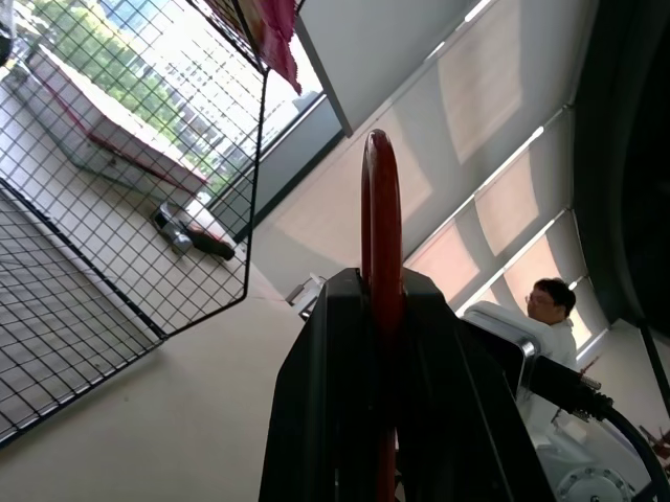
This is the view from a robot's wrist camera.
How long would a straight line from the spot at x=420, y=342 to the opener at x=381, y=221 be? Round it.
2 centimetres

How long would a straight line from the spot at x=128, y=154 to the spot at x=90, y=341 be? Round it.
31 centimetres

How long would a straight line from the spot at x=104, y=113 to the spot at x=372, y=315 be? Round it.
49 centimetres

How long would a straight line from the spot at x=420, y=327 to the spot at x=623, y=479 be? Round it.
27 centimetres

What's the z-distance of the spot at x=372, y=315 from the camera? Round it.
7 centimetres

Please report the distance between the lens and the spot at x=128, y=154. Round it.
48 centimetres

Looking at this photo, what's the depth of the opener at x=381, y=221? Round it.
8 centimetres

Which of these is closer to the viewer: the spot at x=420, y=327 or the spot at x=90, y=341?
the spot at x=420, y=327

